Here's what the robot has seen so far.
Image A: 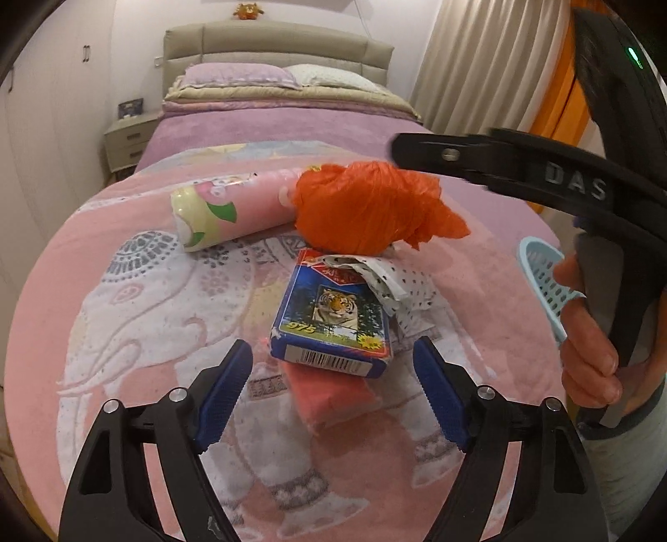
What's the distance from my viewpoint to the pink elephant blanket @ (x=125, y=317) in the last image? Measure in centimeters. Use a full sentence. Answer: The pink elephant blanket @ (x=125, y=317) in the last image is at a depth of 13.5 centimetres.
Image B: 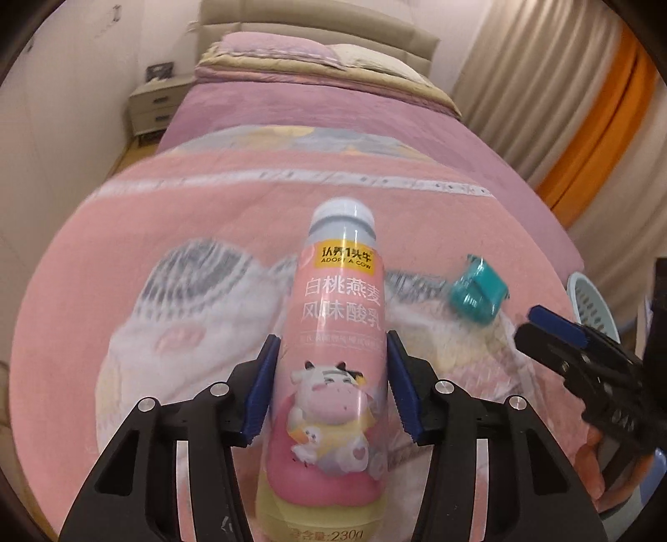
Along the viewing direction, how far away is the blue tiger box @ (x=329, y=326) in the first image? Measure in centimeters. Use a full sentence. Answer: The depth of the blue tiger box @ (x=329, y=326) in the first image is 12.3 centimetres.
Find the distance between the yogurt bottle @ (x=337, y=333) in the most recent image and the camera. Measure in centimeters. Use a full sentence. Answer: Measured from the camera, the yogurt bottle @ (x=337, y=333) in the most recent image is 10.0 centimetres away.
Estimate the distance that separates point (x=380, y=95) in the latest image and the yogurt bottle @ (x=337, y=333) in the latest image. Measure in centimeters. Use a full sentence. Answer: distance from point (x=380, y=95) in the latest image to the yogurt bottle @ (x=337, y=333) in the latest image is roughly 157.7 centimetres
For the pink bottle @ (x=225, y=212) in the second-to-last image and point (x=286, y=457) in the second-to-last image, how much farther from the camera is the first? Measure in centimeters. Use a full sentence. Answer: The range offset of the pink bottle @ (x=225, y=212) in the second-to-last image beyond point (x=286, y=457) in the second-to-last image is 5.0 centimetres.
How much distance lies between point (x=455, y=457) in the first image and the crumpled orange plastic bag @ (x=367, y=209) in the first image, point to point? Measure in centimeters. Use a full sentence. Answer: From point (x=455, y=457) in the first image to the crumpled orange plastic bag @ (x=367, y=209) in the first image it is 17.5 centimetres.
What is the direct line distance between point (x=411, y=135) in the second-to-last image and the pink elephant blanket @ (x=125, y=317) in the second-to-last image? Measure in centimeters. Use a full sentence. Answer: Point (x=411, y=135) in the second-to-last image and the pink elephant blanket @ (x=125, y=317) in the second-to-last image are 20.9 centimetres apart.
